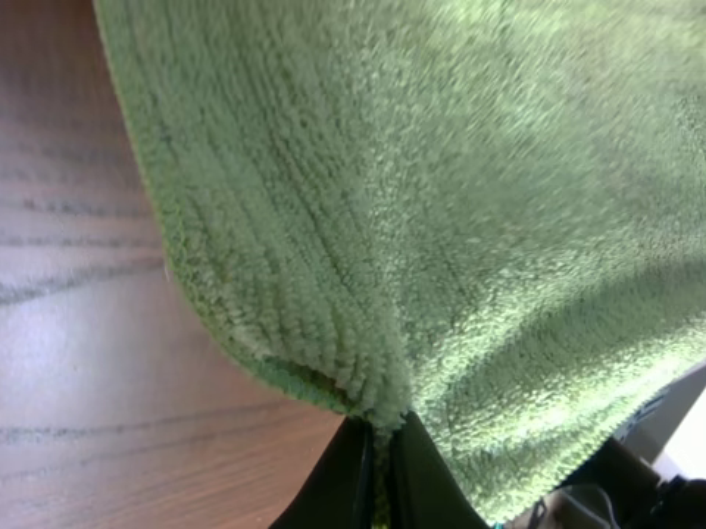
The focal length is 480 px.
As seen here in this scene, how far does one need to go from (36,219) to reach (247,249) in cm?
7.1

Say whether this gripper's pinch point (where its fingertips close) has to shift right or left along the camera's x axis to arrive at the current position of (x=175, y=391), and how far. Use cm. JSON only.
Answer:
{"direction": "left", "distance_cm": 7.1}

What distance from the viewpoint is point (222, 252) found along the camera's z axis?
0.312ft

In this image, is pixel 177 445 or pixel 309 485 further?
pixel 177 445

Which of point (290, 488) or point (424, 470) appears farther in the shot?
point (290, 488)

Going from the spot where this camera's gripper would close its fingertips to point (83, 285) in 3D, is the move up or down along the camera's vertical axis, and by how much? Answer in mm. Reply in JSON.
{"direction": "up", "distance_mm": 28}

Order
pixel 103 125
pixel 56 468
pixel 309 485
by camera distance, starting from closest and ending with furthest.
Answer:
1. pixel 309 485
2. pixel 103 125
3. pixel 56 468

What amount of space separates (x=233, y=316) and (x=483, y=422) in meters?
0.076

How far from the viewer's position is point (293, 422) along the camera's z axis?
0.232m

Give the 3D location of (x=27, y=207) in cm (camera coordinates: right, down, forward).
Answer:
(-8.4, -1.5, 12.7)

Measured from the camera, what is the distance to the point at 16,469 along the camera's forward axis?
0.166 metres

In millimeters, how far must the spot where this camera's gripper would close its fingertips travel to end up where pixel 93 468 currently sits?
140

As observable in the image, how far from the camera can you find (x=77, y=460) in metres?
0.177

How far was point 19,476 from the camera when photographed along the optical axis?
6.60 inches

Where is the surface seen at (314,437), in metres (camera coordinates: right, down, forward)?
(-0.020, 0.089, 0.247)

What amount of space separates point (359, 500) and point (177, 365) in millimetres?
133

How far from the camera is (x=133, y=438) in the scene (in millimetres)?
185

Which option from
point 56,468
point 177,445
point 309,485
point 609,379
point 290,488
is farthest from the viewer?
point 290,488

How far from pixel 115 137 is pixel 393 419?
4.08 inches

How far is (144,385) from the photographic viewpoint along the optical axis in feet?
0.577

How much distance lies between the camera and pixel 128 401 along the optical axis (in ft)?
0.577

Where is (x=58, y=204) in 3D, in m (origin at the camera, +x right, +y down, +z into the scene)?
(-0.079, -0.016, 0.131)

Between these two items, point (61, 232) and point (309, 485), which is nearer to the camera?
point (309, 485)

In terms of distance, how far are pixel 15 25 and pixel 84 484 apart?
0.158m

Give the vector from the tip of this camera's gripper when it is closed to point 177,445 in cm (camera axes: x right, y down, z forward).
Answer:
(-7.6, 4.1, 10.4)

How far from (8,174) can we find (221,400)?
0.378ft

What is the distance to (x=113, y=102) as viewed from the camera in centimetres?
12.5
